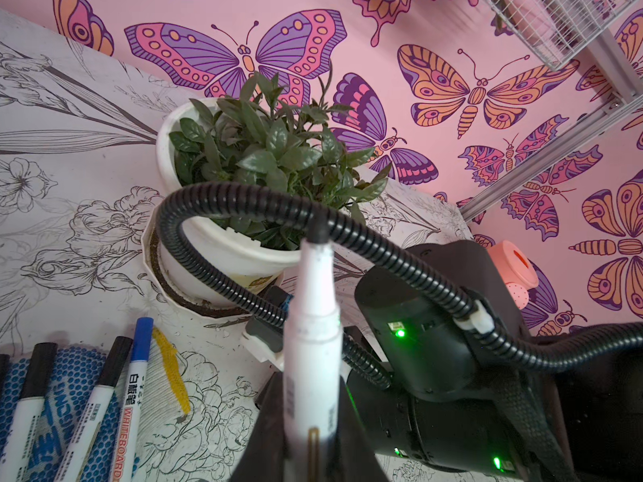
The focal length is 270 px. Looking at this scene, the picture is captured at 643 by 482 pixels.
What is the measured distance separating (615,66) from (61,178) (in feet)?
2.90

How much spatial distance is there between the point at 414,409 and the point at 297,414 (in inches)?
5.55

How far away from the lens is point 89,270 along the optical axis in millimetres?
244

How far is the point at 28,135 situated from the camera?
10.60 inches

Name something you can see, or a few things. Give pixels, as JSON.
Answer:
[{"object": "uncapped pen", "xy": [314, 318]}]

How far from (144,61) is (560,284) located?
943 millimetres

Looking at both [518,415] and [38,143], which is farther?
[38,143]

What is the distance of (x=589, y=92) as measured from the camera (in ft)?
1.99

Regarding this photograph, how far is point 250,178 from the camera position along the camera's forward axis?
0.17 metres

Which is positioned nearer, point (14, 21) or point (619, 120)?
point (14, 21)

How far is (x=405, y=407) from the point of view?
0.18 metres

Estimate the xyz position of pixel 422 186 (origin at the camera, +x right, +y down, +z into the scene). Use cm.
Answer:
(27.4, -14.2, 75.5)

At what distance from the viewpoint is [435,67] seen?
0.51 meters

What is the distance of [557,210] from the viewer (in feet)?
2.25

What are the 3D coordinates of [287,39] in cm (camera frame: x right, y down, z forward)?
(-5.6, -30.5, 43.0)

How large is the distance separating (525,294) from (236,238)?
1.565 ft

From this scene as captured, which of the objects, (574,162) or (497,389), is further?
(574,162)

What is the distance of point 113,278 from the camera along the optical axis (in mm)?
252
